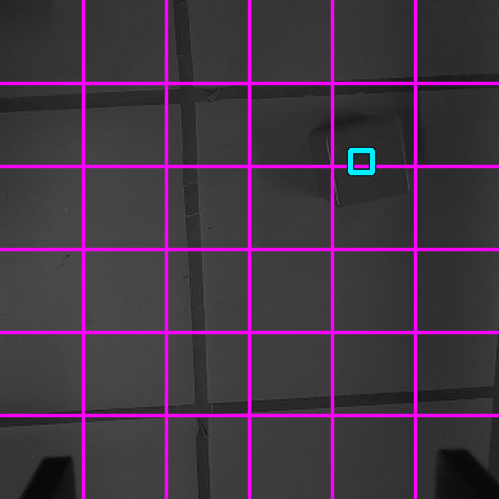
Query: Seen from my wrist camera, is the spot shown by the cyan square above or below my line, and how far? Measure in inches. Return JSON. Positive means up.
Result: {"up_in": 3.6}
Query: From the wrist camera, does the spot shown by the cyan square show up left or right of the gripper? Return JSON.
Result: {"value": "right"}
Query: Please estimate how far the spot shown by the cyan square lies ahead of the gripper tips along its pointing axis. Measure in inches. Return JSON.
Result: {"value_in": 9.1}
